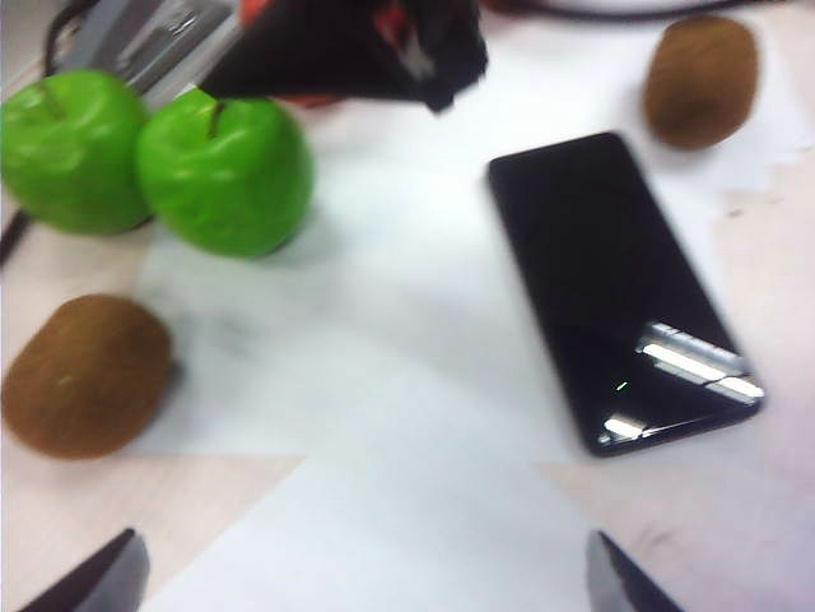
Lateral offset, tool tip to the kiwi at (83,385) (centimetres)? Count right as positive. -12.3
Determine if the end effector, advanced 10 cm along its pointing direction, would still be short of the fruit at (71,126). yes
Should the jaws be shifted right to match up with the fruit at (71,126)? no
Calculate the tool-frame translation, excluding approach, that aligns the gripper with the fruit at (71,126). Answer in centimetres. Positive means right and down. -15.1, -2.3
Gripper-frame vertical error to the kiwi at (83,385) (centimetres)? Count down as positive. 5.8
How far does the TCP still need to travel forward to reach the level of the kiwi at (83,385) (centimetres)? 11.8
